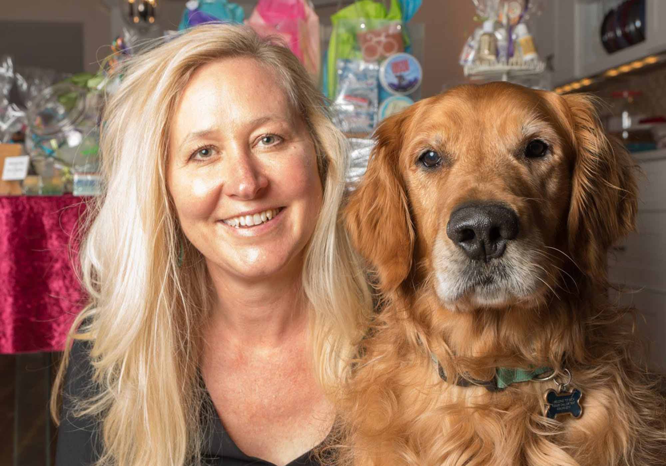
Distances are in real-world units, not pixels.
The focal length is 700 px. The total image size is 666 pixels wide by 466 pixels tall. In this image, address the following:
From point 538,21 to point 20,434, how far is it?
430cm

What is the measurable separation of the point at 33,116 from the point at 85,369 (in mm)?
1071

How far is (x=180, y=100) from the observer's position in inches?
61.1

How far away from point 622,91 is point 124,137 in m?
3.87

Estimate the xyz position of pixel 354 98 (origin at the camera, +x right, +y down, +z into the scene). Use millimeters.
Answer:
(73, -469, 2420)

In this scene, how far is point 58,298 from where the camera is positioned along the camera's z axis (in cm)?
212

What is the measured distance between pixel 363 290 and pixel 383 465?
51cm

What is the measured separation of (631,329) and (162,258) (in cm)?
103

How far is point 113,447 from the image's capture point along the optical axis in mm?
1608

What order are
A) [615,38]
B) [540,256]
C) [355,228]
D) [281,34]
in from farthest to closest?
[615,38], [281,34], [355,228], [540,256]

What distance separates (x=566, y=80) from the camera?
4.77 metres

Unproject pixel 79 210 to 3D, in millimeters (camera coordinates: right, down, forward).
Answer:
(-773, -67, 2123)

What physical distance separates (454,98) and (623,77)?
3666mm

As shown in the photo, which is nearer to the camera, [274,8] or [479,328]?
[479,328]

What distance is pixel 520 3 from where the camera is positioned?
2.45 metres

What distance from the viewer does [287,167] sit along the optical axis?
1.51 m

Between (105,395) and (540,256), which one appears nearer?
(540,256)

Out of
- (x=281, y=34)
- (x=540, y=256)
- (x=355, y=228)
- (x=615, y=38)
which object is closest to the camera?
(x=540, y=256)

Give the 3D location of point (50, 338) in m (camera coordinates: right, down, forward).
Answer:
(-0.86, 0.32, 2.13)

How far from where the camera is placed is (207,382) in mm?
1665

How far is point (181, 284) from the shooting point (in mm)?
1704

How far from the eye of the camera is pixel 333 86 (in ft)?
8.16

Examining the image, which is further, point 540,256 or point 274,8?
point 274,8
